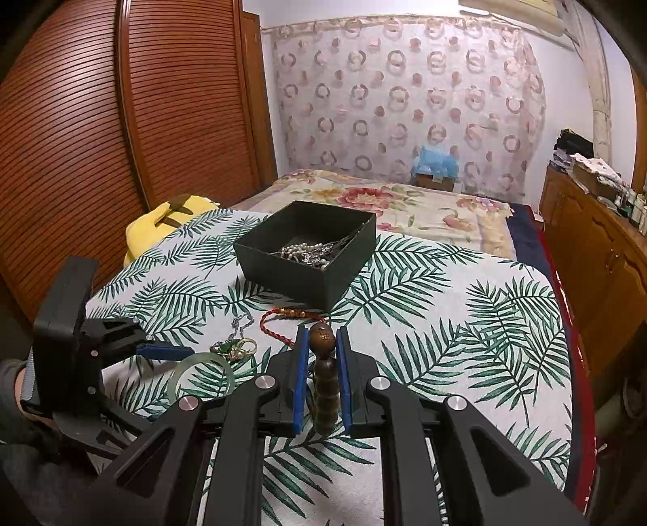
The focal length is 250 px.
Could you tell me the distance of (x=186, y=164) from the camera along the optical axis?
920 mm

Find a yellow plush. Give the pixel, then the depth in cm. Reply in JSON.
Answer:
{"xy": [161, 222], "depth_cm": 67.7}

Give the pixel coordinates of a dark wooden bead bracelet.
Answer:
(323, 376)

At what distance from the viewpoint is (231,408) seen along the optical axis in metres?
0.064

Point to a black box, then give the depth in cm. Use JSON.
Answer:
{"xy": [307, 253], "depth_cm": 32.3}

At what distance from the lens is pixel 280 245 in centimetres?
35.6

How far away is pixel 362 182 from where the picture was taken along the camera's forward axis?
135.0cm

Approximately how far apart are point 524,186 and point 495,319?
79.84 inches

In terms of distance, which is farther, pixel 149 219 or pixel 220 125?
pixel 220 125

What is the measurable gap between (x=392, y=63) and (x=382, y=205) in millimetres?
1362

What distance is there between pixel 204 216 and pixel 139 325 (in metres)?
0.360

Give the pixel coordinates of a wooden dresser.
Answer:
(598, 251)

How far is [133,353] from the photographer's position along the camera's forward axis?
17.2 centimetres

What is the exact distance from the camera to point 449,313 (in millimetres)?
235

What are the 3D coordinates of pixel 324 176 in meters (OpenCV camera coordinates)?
(0.010, -0.580, 1.422)

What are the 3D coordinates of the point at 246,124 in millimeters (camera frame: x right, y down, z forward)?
(-430, -839, 1175)

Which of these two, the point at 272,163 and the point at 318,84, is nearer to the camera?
the point at 318,84

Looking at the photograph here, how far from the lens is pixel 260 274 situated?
0.283 meters

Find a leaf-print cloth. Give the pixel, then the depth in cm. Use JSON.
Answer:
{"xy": [444, 315], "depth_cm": 23.4}

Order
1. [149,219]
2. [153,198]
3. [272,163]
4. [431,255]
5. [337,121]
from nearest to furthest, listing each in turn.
[431,255] → [149,219] → [153,198] → [337,121] → [272,163]

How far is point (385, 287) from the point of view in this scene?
0.277 meters

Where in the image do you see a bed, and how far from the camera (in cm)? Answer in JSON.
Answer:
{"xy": [404, 206], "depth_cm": 110.2}

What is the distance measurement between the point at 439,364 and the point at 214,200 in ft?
4.051
